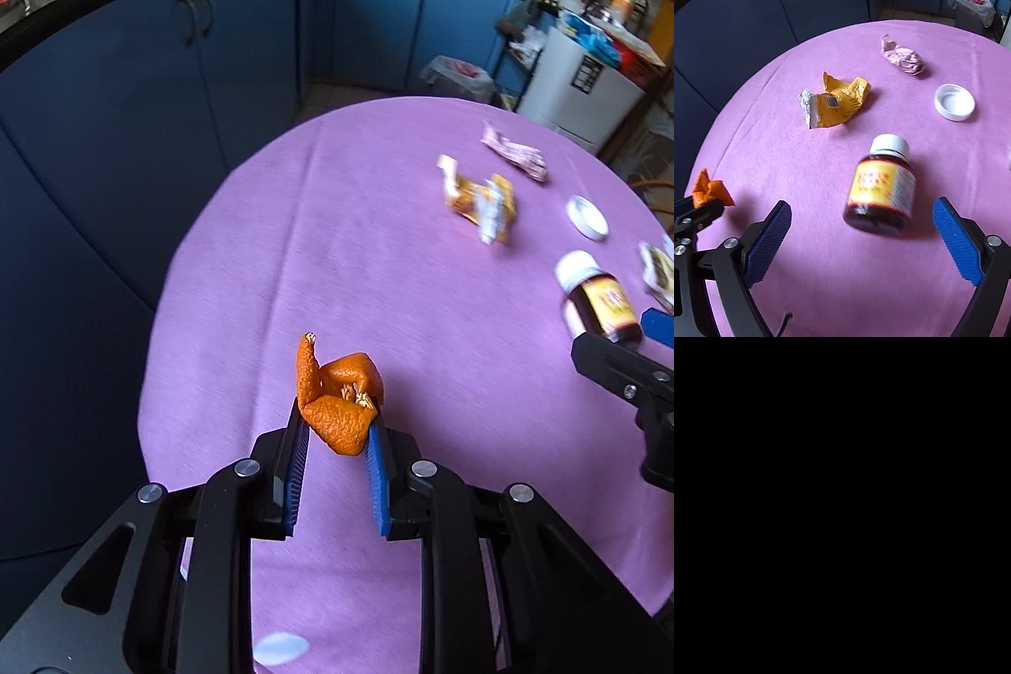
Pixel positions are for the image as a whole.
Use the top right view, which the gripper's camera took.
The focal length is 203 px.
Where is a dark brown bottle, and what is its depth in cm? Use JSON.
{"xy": [881, 186], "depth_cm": 11.7}
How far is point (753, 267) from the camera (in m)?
0.06
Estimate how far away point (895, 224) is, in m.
0.11
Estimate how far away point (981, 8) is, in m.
0.86
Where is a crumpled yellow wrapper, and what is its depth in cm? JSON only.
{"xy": [834, 104], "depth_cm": 17.8}
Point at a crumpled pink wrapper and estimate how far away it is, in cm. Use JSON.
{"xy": [902, 55], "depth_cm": 19.9}
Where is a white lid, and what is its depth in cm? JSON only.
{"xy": [954, 101], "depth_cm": 18.3}
